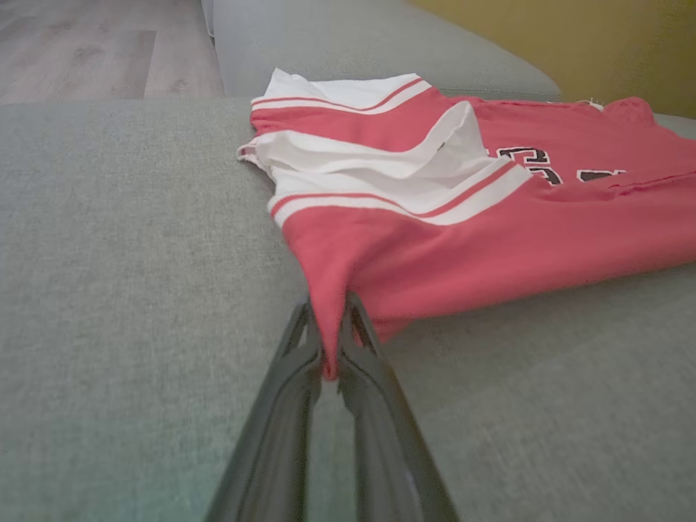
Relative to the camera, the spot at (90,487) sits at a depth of 87 millimetres.
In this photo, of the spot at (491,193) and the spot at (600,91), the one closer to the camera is the spot at (491,193).
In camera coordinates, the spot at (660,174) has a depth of 254 millimetres.
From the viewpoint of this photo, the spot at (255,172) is 202 millimetres away.
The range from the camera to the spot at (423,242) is 140 millimetres.
